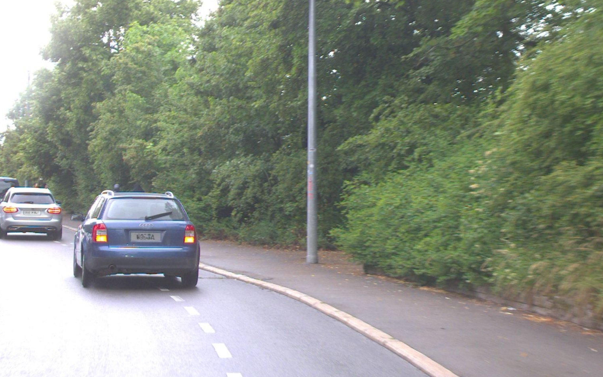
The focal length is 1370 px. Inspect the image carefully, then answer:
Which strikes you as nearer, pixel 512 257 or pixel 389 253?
pixel 512 257

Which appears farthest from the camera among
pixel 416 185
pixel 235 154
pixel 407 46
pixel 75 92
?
pixel 75 92

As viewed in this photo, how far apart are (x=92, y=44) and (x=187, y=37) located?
6843 mm

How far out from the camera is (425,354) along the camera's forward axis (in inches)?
465

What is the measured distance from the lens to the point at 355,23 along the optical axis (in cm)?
2681

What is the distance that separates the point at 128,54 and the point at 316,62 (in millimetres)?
25974

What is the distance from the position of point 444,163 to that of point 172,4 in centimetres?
3071

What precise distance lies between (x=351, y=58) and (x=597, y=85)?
44.8ft

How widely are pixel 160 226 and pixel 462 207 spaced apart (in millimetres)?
4286

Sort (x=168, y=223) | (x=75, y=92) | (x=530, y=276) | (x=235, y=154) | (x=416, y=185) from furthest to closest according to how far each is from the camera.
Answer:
(x=75, y=92) → (x=235, y=154) → (x=416, y=185) → (x=168, y=223) → (x=530, y=276)

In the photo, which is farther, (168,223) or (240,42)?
(240,42)

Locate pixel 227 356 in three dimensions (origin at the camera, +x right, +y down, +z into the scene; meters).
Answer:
(-0.65, 1.48, 12.15)

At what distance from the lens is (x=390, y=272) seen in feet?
73.7

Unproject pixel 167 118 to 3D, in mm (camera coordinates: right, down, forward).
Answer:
(-4170, -2148, 42700)

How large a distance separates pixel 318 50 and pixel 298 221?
8877 mm

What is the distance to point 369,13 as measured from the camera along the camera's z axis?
2654 centimetres

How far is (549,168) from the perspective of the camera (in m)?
14.7

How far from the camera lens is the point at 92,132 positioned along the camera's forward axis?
5542 cm

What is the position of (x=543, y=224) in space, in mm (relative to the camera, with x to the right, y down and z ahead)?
(2723, 406, 15463)

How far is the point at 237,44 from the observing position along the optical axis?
3356cm

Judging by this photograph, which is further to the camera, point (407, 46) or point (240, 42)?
point (240, 42)

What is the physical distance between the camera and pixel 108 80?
50308 millimetres

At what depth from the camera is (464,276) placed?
17814mm
